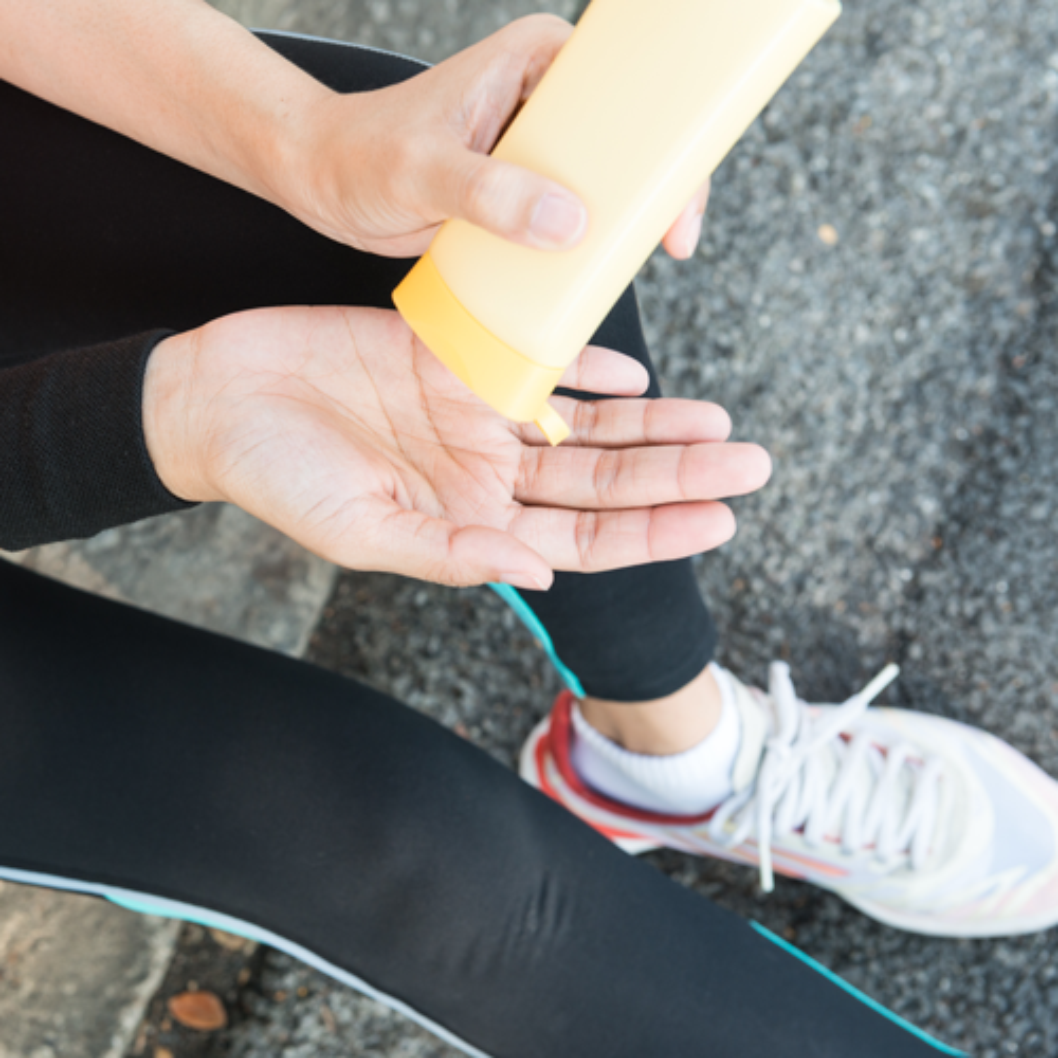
Measured point to point, the bottle cap at pixel (x=479, y=352) and the spot at (x=665, y=496) are 71 millimeters apart.
In camera coordinates, the bottle cap at pixel (x=479, y=352) has a depth of 376 millimeters.
The distance between the camera and the spot at (x=665, y=496) comes out to 399 millimeters.
Looking at the spot at (x=673, y=20) and the spot at (x=1042, y=908), the camera sits closer to the spot at (x=673, y=20).
The distance between the lens and the spot at (x=453, y=394) is 417 millimeters.
